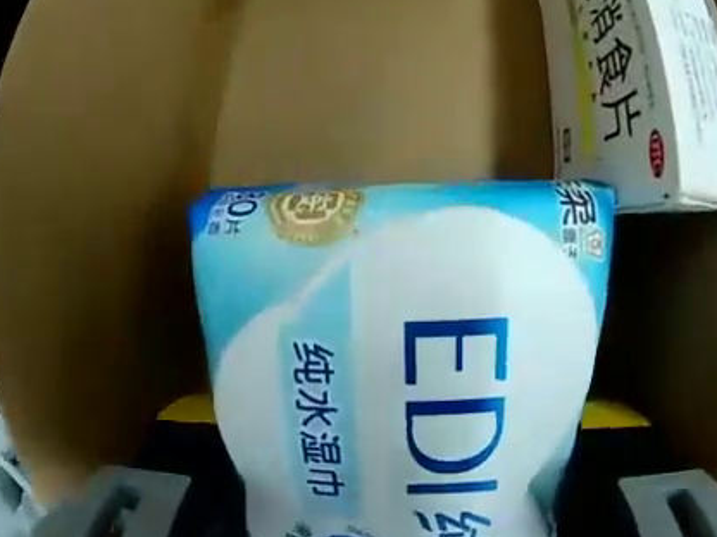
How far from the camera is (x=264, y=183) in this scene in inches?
4.64

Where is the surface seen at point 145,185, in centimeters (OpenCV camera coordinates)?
(-5.9, -2.1, 8.6)

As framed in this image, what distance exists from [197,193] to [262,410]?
7.9 cm

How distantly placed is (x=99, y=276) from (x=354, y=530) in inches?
3.25

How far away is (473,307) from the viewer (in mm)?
60

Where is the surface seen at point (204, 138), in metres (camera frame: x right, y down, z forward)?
(-0.054, -0.043, 0.111)

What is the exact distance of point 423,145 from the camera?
11.1 centimetres

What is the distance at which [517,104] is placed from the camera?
106mm

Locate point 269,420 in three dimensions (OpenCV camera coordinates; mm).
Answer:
(-18, 31, 67)

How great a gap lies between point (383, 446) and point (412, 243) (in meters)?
0.039

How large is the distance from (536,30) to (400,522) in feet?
0.524

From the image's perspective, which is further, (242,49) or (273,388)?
(242,49)

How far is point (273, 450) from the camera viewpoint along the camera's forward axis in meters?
0.067

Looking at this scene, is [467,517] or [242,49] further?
[242,49]

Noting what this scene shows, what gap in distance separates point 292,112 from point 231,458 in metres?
0.105

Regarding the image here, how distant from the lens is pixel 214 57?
0.344 feet

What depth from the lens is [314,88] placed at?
11.3 cm

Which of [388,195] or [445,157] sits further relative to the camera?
[445,157]

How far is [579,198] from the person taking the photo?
0.061 m

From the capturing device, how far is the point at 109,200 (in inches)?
2.85

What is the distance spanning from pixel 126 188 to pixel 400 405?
82 millimetres
